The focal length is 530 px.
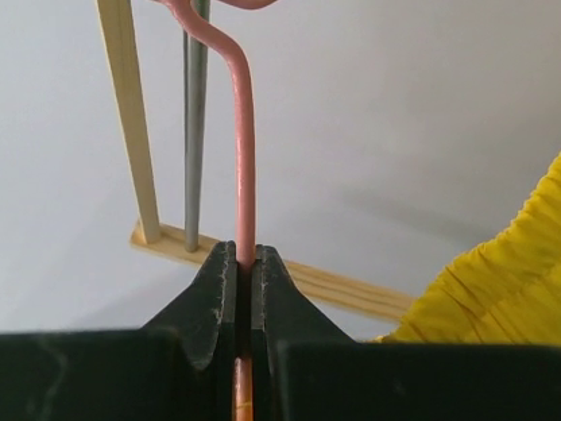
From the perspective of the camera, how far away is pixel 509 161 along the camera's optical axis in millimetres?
491

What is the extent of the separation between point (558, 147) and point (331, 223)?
0.22 m

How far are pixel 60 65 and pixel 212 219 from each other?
0.22 m

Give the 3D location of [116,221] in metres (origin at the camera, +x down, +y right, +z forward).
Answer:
(0.013, -0.190, 0.606)

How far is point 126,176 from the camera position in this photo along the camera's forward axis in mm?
568

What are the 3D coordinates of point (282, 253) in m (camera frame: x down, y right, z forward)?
(0.047, 0.002, 0.590)

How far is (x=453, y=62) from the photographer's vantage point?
1.476ft

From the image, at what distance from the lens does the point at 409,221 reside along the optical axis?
1.782 feet

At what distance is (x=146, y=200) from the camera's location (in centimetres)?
33.8

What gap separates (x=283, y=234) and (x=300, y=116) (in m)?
0.14

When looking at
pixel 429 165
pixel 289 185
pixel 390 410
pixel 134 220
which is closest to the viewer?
pixel 390 410

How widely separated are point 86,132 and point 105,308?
257mm

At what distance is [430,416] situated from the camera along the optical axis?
0.105ft

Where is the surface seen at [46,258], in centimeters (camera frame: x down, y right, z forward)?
(6.1, -29.7, 65.8)

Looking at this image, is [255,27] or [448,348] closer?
[448,348]

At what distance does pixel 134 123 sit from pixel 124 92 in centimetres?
2.6

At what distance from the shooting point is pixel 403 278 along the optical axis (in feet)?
1.92

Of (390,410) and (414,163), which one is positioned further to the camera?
(414,163)

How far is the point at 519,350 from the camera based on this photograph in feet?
0.12

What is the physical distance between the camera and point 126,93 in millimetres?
238

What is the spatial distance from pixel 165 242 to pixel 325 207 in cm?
20.2

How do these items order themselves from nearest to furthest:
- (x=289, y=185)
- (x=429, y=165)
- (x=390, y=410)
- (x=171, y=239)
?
(x=390, y=410) → (x=171, y=239) → (x=429, y=165) → (x=289, y=185)

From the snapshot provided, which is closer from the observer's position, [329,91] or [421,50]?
[421,50]
